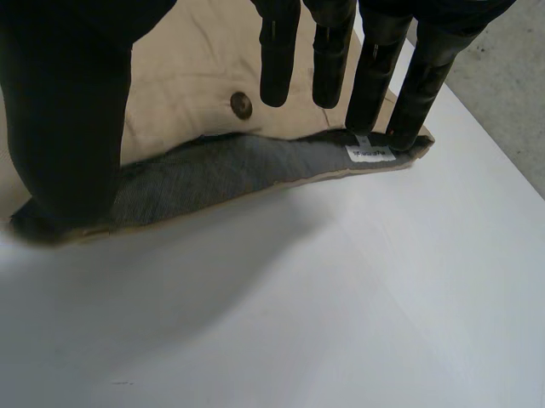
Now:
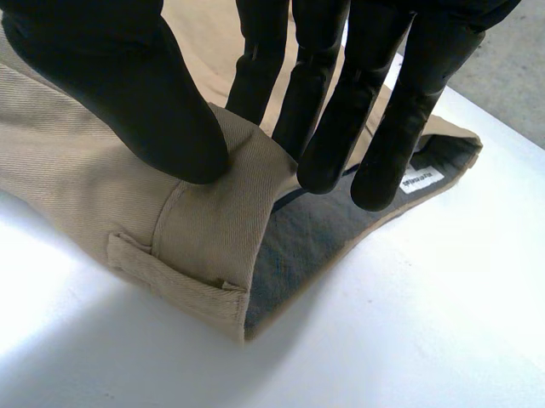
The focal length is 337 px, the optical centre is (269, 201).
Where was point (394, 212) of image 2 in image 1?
[333, 173]
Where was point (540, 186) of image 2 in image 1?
[491, 192]
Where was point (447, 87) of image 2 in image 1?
[444, 83]
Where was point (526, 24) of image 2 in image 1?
[531, 38]
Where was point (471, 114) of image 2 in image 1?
[455, 114]
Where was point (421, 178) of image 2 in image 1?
[373, 153]
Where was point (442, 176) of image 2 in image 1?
[394, 158]
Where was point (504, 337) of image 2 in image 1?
[392, 292]
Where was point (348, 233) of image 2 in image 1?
[282, 176]
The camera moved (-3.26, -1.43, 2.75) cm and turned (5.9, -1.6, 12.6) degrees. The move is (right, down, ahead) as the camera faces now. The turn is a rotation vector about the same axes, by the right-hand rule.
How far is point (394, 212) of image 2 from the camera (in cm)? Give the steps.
In image 1: (333, 173)
Lens distortion: small
Without the rotation = (333, 173) rotated by (-5.9, 1.6, -12.6) degrees = (338, 193)
Parallax in x = 338 - 394 = -56 px
Pixels from centre = 338 - 269 = 69 px
Depth = (focal length · move right - pixels from centre · move ahead) / parallax = (337 · (-3.26) - 69 · 2.75) / (-56) = (-1098.62 - 189.75) / (-56) = -1288.37 / (-56) = 23.0 cm
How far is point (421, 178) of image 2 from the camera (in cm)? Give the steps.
In image 1: (373, 153)
Lens distortion: small
Without the rotation = (373, 153) rotated by (-5.9, 1.6, -12.6) degrees = (373, 165)
Parallax in x = 373 - 421 = -48 px
Pixels from centre = 373 - 269 = 104 px
Depth = (focal length · move right - pixels from centre · move ahead) / parallax = (337 · (-3.26) - 104 · 2.75) / (-48) = (-1098.62 - 286) / (-48) = -1384.62 / (-48) = 28.8 cm
